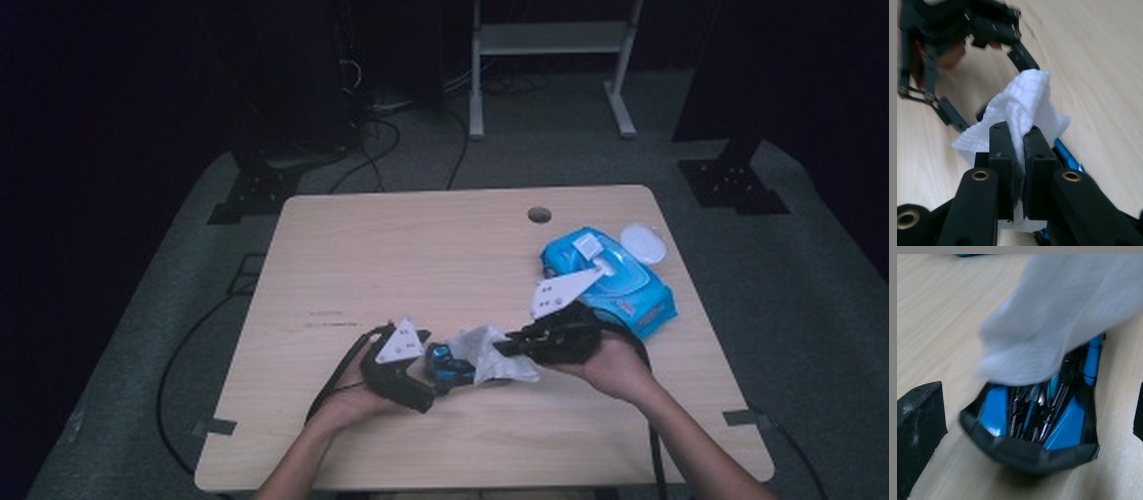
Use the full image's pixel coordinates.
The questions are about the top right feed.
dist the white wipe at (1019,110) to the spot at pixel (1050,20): 32.5 centimeters
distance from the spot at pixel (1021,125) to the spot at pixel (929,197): 16.0 centimeters
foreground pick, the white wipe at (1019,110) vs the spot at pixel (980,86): the white wipe at (1019,110)
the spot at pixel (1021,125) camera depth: 9.4 centimeters
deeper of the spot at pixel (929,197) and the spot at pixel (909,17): the spot at pixel (929,197)
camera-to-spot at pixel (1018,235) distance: 19.5 centimeters
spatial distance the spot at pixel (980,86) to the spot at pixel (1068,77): 11.7 centimeters
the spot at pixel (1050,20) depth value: 37.4 centimeters
